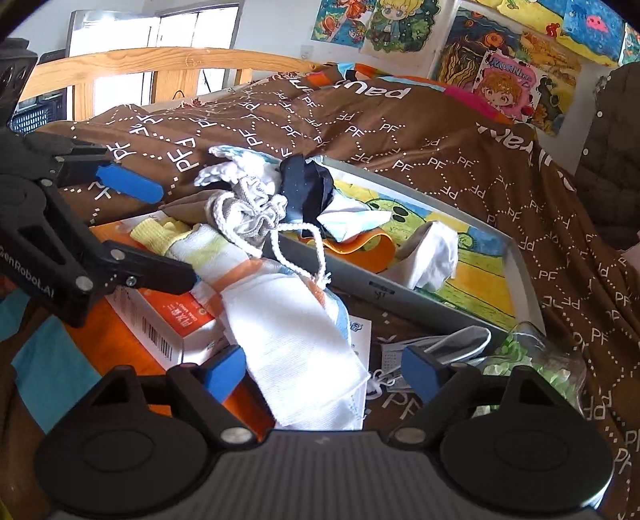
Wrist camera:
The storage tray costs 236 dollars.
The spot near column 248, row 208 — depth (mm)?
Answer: Around 180 millimetres
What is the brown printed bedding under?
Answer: The brown printed bedding is under a grey-rimmed tray with a colourful cartoon picture inside.
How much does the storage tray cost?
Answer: 236 dollars
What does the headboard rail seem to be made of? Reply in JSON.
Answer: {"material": "wood"}
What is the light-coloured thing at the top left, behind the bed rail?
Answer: It appears to be a bright window.
